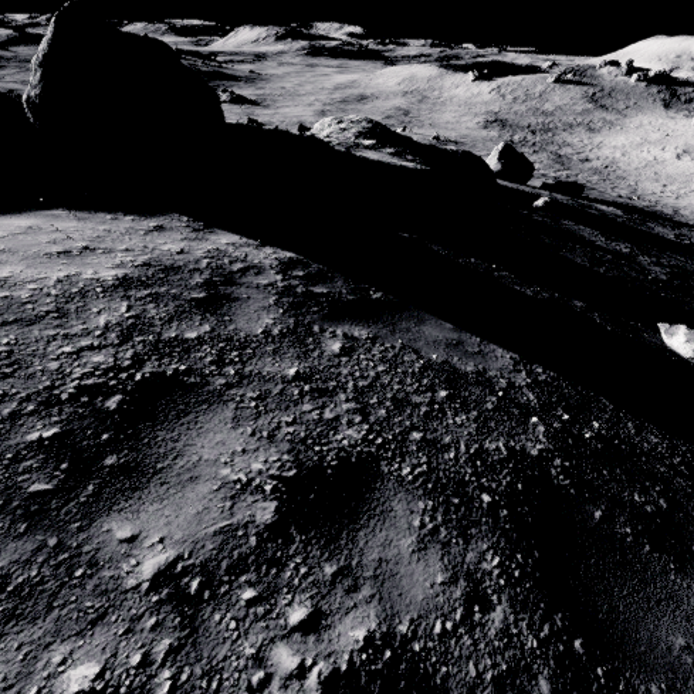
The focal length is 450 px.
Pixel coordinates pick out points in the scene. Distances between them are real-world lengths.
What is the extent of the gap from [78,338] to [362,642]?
7.34 ft

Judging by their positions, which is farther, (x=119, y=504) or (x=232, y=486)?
(x=232, y=486)

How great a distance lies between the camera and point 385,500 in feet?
7.44

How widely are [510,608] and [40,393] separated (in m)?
2.34

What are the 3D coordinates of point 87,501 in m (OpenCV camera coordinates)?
(-1.02, 0.60, 1.80)

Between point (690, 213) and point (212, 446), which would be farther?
point (690, 213)

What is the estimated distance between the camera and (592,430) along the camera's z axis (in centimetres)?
366

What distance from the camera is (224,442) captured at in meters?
2.29

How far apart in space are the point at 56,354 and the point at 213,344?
914mm

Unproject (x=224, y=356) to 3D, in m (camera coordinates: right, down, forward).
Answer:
(-0.80, 0.06, 2.96)

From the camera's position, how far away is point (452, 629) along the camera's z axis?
5.91 ft

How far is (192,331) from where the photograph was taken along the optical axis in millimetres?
3126

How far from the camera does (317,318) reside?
3880 mm

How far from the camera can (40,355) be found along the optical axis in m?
2.46

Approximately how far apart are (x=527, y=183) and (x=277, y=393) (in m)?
38.0

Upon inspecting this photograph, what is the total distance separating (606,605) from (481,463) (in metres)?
0.85

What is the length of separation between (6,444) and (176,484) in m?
0.73

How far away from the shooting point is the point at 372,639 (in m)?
1.68

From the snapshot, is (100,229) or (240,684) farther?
(100,229)

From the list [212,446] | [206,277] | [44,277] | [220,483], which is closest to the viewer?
[220,483]

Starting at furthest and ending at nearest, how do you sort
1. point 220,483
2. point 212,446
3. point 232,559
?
point 212,446 → point 220,483 → point 232,559

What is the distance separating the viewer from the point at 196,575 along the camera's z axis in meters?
1.68

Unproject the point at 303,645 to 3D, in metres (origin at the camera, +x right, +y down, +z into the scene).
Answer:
(-0.15, 0.99, 1.59)
